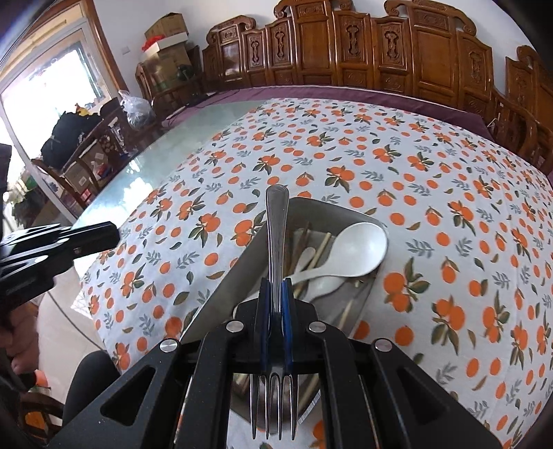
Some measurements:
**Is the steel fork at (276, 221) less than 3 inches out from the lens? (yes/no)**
No

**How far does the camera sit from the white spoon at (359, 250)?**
About 7.7 inches

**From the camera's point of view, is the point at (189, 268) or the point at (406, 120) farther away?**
The point at (406, 120)

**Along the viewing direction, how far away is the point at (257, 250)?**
About 8.7 inches

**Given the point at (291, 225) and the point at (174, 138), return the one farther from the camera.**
The point at (174, 138)

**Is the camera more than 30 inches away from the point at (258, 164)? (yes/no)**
No

